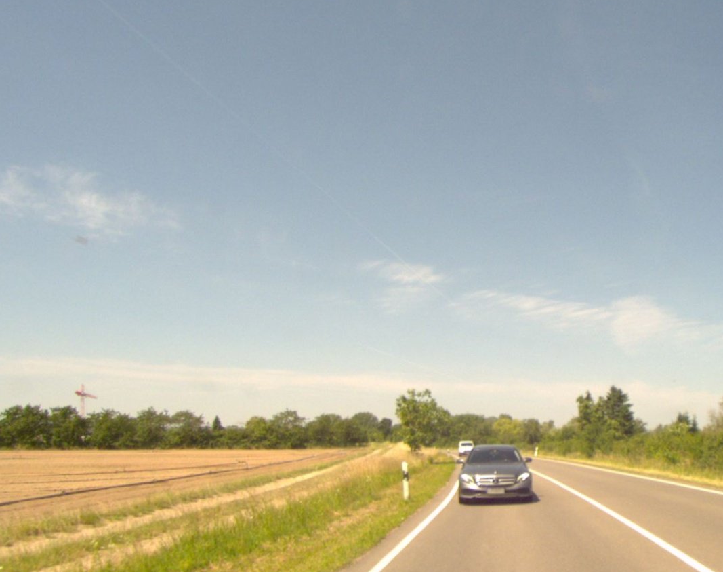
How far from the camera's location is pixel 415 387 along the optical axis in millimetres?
49981

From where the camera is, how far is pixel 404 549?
9.25m

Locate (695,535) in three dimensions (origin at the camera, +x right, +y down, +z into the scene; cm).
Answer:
(542, 390, 870)

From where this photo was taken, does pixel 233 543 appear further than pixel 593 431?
No

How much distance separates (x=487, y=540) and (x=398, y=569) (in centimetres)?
247

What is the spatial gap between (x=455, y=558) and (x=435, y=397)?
131 feet

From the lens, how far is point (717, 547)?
7553 mm

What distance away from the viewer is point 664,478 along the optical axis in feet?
69.0

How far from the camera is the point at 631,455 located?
3633cm

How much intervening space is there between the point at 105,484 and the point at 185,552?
65.4 feet

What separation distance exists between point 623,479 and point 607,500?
26.6ft

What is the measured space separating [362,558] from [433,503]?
7912 mm

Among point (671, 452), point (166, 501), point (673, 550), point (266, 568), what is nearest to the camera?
point (673, 550)

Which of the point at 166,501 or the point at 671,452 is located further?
the point at 671,452

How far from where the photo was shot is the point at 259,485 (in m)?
23.2

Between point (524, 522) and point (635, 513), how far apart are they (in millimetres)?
2719

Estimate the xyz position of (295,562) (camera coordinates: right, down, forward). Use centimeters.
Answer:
(-103, 405, 907)

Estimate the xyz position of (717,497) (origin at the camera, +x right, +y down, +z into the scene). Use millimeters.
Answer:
(9118, 5172, 13789)

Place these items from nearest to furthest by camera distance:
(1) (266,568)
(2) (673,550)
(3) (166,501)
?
(2) (673,550), (1) (266,568), (3) (166,501)

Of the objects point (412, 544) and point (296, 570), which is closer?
point (296, 570)

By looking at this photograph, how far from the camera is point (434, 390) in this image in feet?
161

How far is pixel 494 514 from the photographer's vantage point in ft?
42.1

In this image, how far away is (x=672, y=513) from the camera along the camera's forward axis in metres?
11.3
